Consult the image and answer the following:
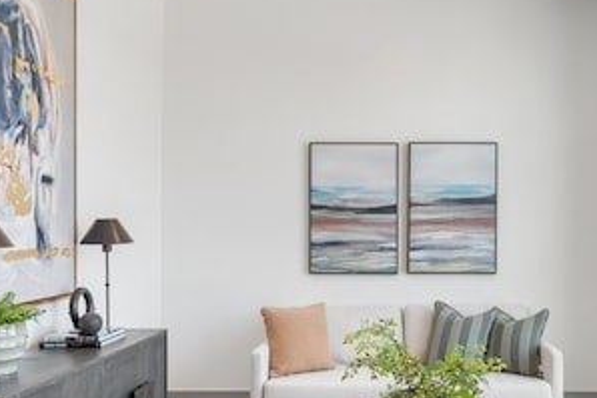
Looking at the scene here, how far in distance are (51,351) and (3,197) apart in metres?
0.71

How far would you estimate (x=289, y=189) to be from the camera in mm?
4994

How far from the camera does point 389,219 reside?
4.85 m

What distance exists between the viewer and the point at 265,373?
4.04 meters

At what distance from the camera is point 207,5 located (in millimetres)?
5169

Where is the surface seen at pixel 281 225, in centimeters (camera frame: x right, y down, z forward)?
(-11, 20, 499)

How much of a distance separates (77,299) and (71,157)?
778 millimetres

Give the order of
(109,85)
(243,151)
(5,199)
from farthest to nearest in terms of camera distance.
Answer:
(243,151) → (109,85) → (5,199)

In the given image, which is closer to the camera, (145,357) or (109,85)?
(145,357)

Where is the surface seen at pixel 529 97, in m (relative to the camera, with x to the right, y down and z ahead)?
(1.72, -0.76, 4.81)

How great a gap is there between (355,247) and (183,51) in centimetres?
193

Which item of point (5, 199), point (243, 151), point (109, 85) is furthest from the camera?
point (243, 151)

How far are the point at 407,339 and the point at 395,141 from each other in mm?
1448

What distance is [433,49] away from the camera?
491 centimetres

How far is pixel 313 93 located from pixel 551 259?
2.15 metres

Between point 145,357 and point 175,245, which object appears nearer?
point 145,357

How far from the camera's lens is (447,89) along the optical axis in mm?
4885

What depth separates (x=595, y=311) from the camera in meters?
4.65

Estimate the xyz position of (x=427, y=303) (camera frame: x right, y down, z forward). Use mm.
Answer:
(949, 761, 4757)

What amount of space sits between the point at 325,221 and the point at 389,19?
156 centimetres

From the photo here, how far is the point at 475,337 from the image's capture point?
4126mm

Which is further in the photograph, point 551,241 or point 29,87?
point 551,241

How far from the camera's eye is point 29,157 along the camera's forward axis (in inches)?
128
